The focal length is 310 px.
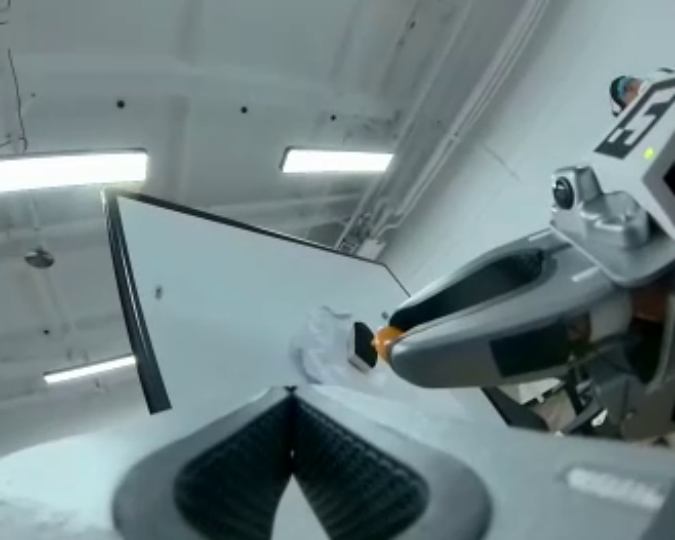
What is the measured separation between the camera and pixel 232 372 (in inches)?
14.93

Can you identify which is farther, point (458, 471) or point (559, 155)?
point (559, 155)

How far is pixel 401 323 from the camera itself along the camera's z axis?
181 mm

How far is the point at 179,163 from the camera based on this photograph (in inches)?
99.77

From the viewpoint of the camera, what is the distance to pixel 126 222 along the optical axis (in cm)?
39.6

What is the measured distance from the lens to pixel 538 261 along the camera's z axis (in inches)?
6.24

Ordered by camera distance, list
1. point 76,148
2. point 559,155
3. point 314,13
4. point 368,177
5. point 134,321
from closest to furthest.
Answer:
point 134,321 → point 76,148 → point 314,13 → point 559,155 → point 368,177

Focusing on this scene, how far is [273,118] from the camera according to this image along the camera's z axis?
278.1 centimetres

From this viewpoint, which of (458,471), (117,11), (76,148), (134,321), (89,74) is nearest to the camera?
(458,471)

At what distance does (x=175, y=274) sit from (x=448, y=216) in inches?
153.76

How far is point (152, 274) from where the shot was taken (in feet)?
1.244

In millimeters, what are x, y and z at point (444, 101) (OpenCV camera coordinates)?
(1410, -2060, 3537)

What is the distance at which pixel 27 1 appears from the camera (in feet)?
2.769

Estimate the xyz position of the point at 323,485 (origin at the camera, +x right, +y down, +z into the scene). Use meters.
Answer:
(-0.002, 0.070, 0.093)

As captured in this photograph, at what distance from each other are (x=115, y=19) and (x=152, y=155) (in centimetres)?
119.7

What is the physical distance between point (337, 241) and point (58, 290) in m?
3.714

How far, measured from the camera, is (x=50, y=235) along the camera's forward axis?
6.918 ft

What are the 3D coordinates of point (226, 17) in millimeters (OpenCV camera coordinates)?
(-781, -1923, 1784)

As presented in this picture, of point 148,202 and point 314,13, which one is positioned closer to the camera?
point 148,202

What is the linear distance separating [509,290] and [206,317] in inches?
14.56

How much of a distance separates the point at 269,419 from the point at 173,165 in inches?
118.76

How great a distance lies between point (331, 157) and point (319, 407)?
249.5 centimetres

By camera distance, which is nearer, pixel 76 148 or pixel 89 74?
pixel 89 74
